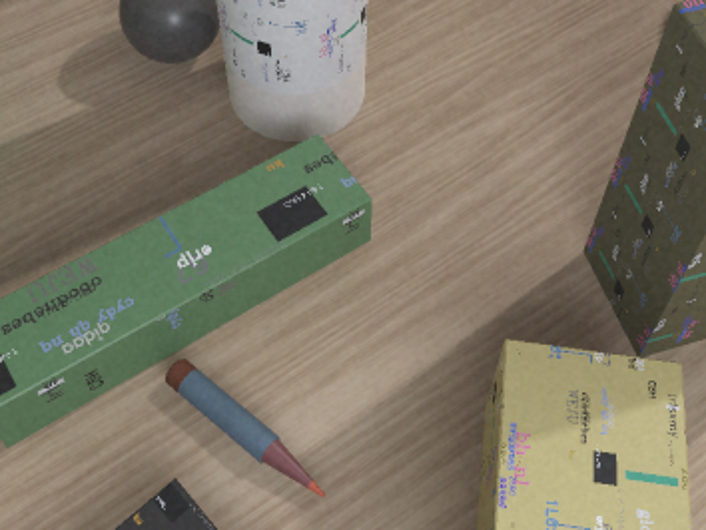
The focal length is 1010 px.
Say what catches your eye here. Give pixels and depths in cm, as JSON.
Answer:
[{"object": "marker", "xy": [236, 421], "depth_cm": 44.5}, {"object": "box", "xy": [158, 287], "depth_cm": 44.9}]

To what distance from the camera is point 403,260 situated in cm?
50.2

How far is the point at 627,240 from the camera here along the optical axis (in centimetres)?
45.1

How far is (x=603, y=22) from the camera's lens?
58.4 centimetres

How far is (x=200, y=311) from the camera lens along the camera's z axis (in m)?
0.460

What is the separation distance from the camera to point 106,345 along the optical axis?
1.427 ft

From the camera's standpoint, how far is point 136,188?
1.712 ft

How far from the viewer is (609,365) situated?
39.7 centimetres

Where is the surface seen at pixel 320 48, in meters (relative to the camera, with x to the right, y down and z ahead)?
(-0.016, -0.104, 0.478)

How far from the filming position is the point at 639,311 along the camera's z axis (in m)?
0.460
